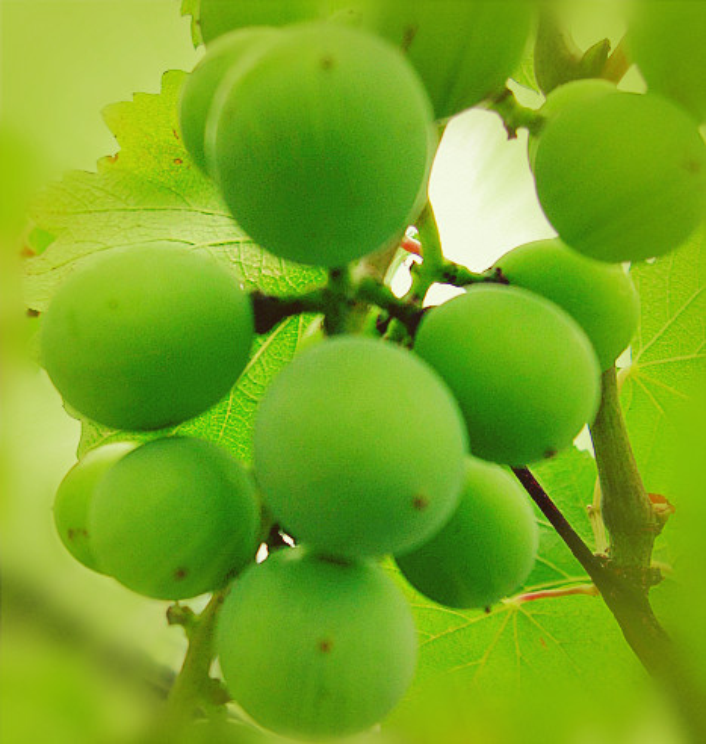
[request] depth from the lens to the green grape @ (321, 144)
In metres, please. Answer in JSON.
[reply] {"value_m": 0.095}
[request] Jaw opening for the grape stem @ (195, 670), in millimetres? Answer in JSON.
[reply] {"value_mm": 4}
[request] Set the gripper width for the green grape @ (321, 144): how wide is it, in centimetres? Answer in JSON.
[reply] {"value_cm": 1.6}
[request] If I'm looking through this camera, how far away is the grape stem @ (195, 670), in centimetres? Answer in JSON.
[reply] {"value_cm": 11.1}
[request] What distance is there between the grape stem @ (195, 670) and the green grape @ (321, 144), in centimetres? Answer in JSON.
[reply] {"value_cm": 4.5}
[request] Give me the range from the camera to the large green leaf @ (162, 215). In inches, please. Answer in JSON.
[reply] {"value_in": 6.5}
